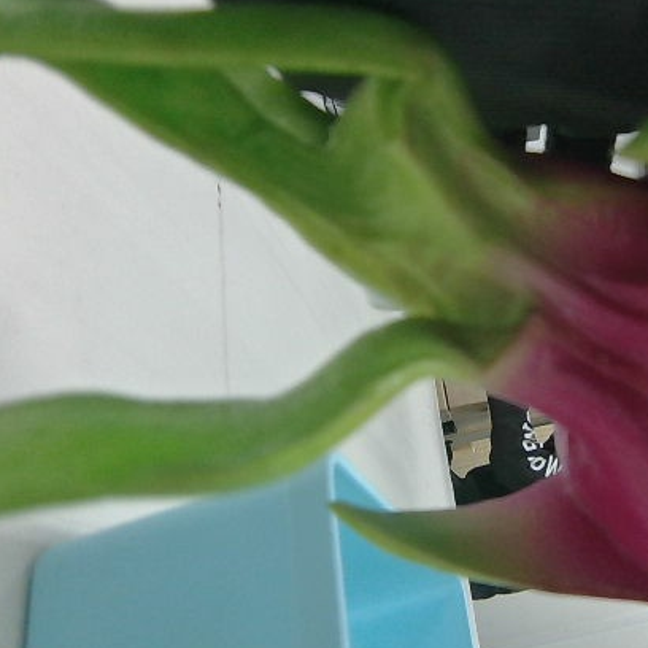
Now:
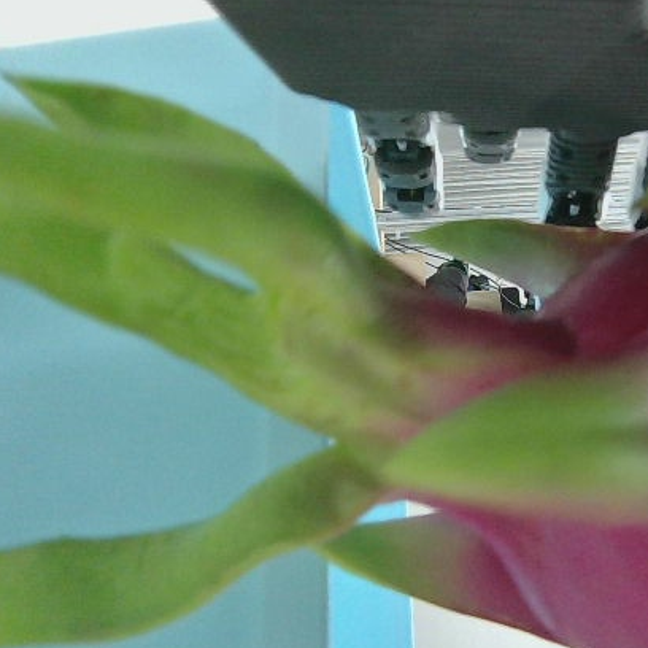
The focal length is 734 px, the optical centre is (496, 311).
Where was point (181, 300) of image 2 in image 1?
moved
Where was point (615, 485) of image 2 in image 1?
out of view
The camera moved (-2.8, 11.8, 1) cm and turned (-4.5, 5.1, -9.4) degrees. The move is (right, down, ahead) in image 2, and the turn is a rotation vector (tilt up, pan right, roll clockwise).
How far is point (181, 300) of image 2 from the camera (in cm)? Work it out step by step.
Match in image 1: it moved, so can't triangulate
Depth by eye ≈ 11.0 cm
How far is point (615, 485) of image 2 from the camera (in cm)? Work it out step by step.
Match in image 1: out of view, so can't triangulate
Depth by eye ≈ 9.6 cm
